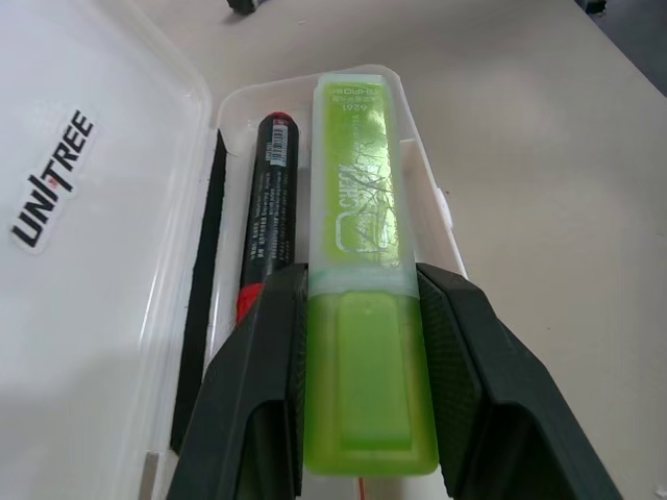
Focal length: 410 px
Query: Is the breadth of the light-green marker located at (360, 228) smaller than 0.01 m?
A) Yes
B) No
Result: B
Query: Can you measure the red marker located at (266, 208) to the light-green marker located at (360, 228)?
A) 0.06 m
B) 0.03 m
Result: A
Query: Distance from camera: which is greater, the red marker located at (266, 208) or the light-green marker located at (360, 228)?
A) the red marker
B) the light-green marker
Result: A
